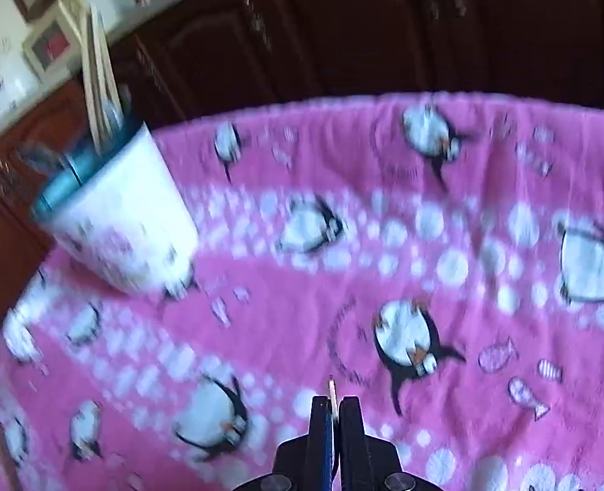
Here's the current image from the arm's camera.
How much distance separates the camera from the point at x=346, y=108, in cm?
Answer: ~28.1 cm.
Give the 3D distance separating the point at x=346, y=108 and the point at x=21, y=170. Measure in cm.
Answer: ~120.2 cm.
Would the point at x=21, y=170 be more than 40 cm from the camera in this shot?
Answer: Yes.
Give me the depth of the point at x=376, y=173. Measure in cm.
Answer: ~25.7 cm.
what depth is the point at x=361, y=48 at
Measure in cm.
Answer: ~77.1 cm.
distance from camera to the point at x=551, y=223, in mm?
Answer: ~181 mm.
